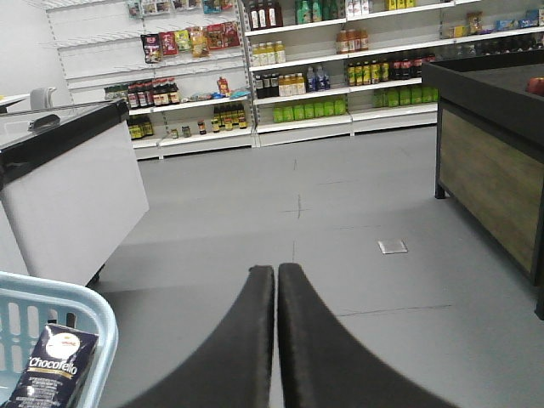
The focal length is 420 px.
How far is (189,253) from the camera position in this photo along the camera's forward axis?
7.236 ft

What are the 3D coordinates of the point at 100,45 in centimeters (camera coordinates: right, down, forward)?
(-165.2, -141.8, 413.5)

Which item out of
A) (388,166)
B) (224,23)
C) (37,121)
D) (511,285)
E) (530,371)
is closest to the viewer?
(530,371)

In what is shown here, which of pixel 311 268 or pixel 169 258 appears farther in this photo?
pixel 169 258

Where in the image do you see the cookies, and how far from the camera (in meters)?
[51, 366], 0.312 meters

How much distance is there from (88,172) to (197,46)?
2.896m

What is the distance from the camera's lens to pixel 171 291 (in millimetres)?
1895

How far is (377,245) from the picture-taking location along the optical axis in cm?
202.6

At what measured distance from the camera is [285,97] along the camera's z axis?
3904mm

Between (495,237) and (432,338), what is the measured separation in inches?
22.19

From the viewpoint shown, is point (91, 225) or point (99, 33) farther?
point (99, 33)

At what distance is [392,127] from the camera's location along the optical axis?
3883 millimetres

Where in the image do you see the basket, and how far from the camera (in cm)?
(89, 319), 36.7 cm

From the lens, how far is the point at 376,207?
95.23 inches

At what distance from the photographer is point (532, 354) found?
1297 millimetres

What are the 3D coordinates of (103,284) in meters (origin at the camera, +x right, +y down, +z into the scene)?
(-0.803, 0.452, 2.039)

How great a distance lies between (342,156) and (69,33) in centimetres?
291.5

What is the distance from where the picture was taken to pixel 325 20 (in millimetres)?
3704

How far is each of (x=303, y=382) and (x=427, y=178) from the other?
9.320 ft
